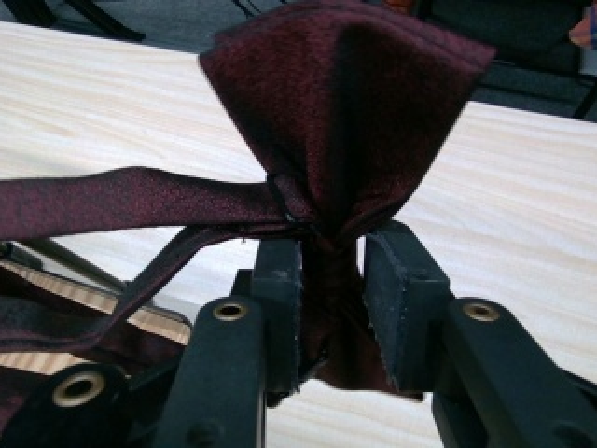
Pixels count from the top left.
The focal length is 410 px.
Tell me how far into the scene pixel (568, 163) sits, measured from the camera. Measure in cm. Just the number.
30.7
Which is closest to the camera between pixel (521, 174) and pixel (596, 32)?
pixel (521, 174)
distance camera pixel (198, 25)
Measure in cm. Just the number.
139.8
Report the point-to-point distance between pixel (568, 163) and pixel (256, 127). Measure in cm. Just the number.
30.6
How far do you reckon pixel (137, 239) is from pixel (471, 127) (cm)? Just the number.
27.5
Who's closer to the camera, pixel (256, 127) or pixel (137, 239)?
pixel (256, 127)
